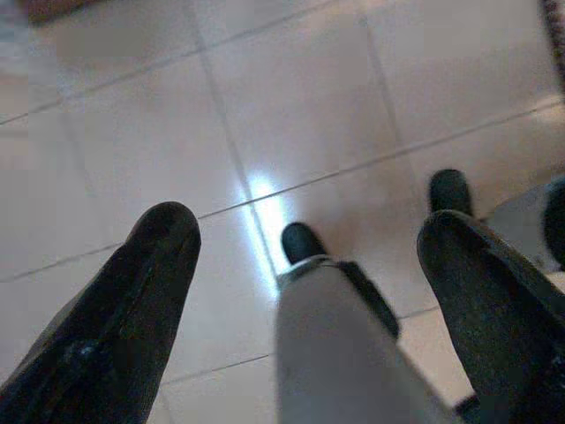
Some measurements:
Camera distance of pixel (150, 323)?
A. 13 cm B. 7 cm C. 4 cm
B. 7 cm
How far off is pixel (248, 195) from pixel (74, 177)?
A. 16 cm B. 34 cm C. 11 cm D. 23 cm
B. 34 cm
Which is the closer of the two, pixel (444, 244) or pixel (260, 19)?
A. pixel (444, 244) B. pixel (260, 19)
A. pixel (444, 244)
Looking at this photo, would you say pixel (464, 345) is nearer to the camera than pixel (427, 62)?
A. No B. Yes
B. Yes
